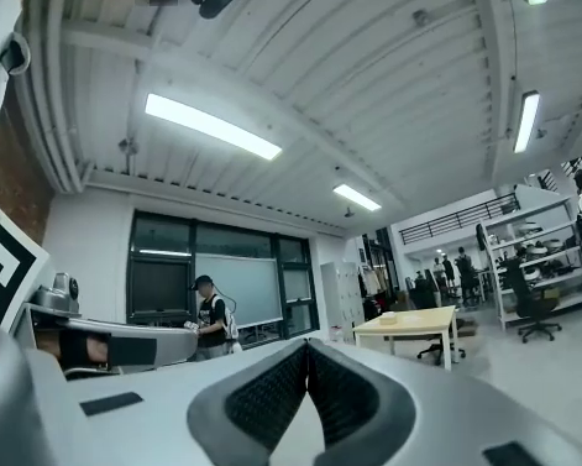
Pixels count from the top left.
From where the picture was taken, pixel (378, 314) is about 454.7 cm away.
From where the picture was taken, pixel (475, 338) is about 185.2 cm away.
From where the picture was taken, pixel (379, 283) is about 482.8 cm away.
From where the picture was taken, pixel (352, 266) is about 414.4 cm away.
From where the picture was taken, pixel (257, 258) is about 353.2 cm away.
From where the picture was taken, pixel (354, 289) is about 390.3 cm away.
